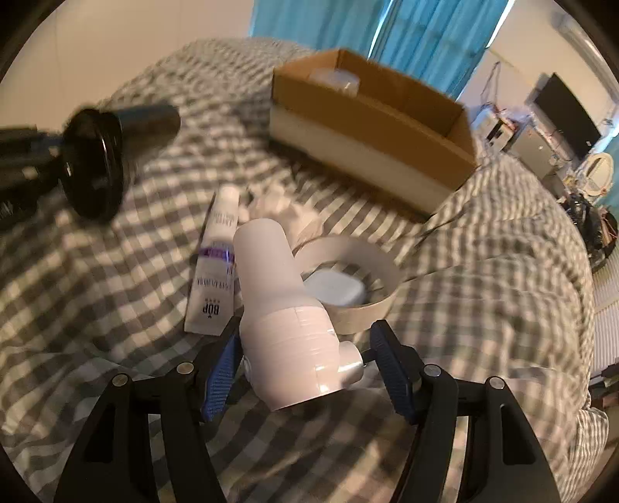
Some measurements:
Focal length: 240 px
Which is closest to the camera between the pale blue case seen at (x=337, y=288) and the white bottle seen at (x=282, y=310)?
The white bottle.
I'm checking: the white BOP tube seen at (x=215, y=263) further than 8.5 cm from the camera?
Yes.
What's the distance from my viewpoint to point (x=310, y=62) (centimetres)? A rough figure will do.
23 cm.
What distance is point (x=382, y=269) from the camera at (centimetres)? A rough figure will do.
20 cm.
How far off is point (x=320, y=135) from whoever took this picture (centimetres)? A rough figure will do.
23 cm.
